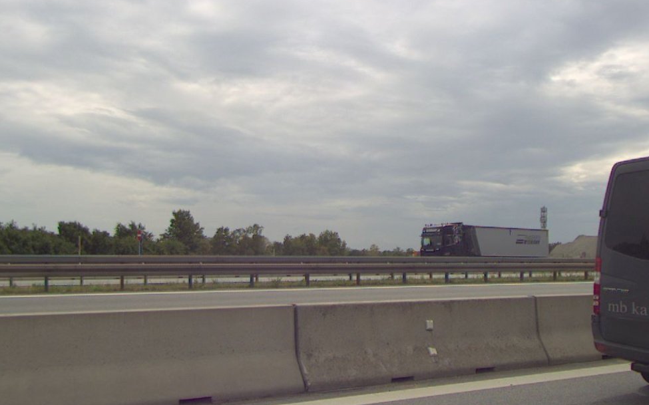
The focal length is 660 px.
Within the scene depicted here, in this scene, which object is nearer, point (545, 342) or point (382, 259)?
point (545, 342)

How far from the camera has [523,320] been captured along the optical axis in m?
5.89

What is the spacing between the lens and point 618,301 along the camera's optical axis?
5143 millimetres

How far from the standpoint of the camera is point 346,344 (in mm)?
6797

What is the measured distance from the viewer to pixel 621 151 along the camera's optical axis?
210 inches

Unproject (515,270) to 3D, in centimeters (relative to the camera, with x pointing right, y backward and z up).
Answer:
(175, -609, -61)

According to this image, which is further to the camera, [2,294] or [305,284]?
[305,284]

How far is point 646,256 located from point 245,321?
3.47m

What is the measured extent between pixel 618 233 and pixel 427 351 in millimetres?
2728

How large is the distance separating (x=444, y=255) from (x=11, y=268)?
1468cm

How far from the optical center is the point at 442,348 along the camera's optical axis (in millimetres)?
7452

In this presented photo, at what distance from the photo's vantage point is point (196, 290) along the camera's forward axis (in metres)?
16.5

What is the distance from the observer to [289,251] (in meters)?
23.5

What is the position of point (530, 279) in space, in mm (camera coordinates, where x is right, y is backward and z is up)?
(1804, -5855, -657)

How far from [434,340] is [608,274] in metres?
2.61

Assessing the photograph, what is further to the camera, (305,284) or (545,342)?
(305,284)

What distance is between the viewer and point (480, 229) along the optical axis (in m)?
53.5

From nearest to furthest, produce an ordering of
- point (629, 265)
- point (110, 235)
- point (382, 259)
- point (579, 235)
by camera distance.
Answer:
point (629, 265)
point (579, 235)
point (382, 259)
point (110, 235)

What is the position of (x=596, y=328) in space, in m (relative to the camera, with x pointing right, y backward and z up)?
(2.18, -5.34, -0.98)

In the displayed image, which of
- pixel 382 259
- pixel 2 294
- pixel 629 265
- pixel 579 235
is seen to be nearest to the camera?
pixel 629 265

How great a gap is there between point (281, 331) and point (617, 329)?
302cm

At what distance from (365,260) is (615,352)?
16.9 meters

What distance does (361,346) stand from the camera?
22.9 ft
